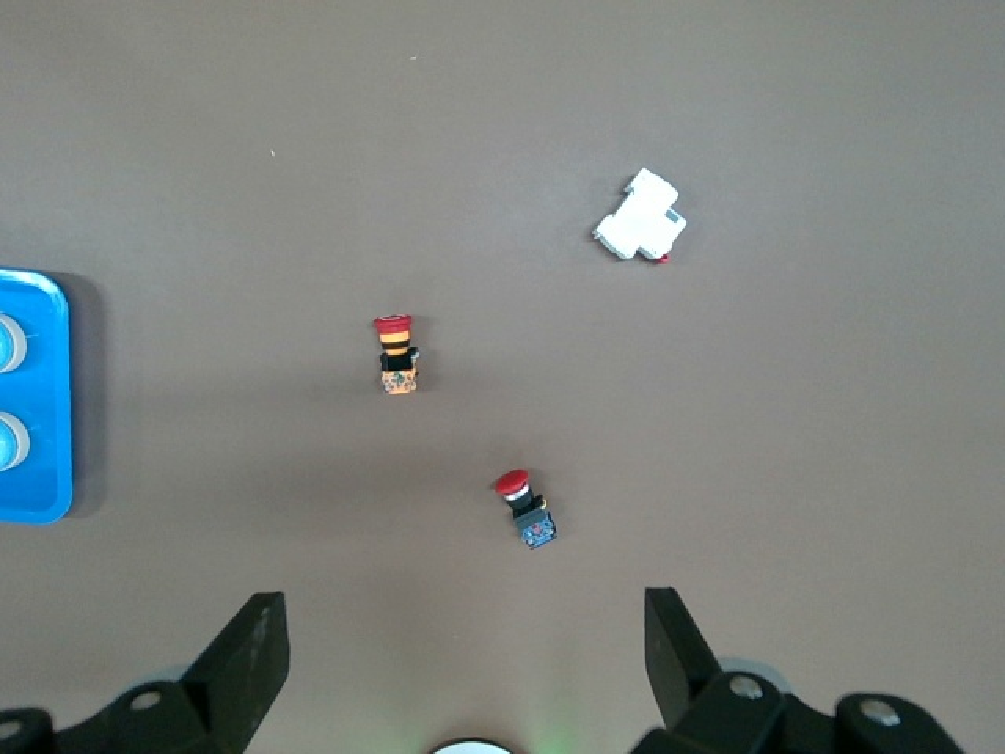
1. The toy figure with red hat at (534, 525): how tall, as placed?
3.3 centimetres
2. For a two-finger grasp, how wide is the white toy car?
8.2 centimetres
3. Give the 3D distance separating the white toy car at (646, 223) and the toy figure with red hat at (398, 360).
27.6 centimetres
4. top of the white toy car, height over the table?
3.4 centimetres
